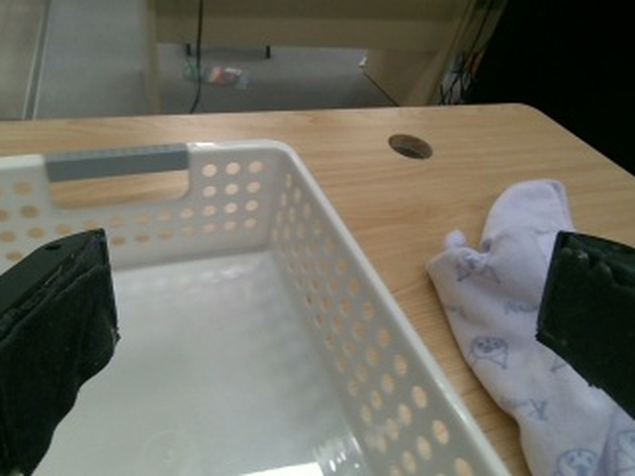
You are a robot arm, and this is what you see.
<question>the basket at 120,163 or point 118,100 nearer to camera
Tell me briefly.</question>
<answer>The basket at 120,163 is nearer.</answer>
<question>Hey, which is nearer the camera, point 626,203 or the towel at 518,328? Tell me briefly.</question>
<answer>The towel at 518,328 is closer to the camera.</answer>
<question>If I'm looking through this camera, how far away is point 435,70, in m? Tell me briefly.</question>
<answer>I'd say 1.846 m.</answer>
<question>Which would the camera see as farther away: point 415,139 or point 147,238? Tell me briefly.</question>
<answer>I'd go with point 415,139.</answer>
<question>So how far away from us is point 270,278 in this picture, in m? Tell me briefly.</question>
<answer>Roughly 0.300 m from the viewpoint.</answer>
